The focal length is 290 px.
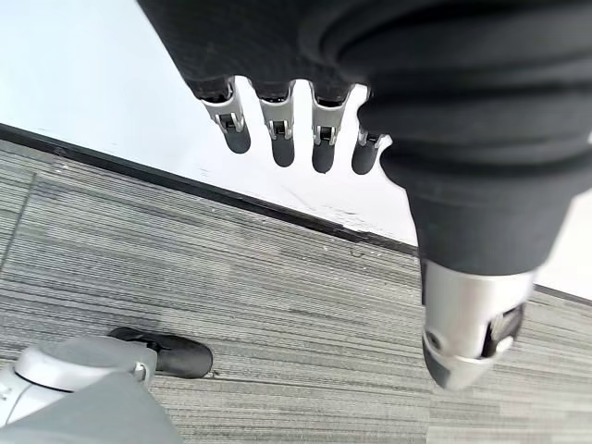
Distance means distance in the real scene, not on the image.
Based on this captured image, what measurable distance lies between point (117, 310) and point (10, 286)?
161 mm

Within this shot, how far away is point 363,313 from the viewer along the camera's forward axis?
69.2 cm

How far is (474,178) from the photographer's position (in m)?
0.050

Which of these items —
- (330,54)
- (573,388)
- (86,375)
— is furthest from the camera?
(573,388)

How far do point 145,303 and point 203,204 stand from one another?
0.214m

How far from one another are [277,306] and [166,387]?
0.250 meters

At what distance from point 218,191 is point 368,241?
37.0 centimetres

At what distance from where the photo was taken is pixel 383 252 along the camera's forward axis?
729 mm

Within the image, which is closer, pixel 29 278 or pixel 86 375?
pixel 86 375

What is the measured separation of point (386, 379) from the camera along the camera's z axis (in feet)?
2.281

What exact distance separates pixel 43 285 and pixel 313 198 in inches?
18.95

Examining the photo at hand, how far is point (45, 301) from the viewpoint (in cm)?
48.5

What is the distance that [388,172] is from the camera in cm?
6.6

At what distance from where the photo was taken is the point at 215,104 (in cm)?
12.0

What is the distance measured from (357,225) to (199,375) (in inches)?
17.24

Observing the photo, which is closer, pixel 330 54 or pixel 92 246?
pixel 330 54

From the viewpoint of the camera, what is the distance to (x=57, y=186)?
19.92 inches

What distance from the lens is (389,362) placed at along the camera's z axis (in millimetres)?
703

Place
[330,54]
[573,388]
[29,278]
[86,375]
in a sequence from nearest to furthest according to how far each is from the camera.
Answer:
[330,54]
[86,375]
[29,278]
[573,388]

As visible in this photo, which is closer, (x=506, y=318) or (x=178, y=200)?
(x=506, y=318)

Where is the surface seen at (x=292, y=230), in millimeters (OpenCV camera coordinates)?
(-26, -15, 648)

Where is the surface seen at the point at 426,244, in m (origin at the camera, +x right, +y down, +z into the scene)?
(0.028, 0.002, 0.066)

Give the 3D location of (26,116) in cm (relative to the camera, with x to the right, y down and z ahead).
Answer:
(-40.6, -17.6, 42.1)
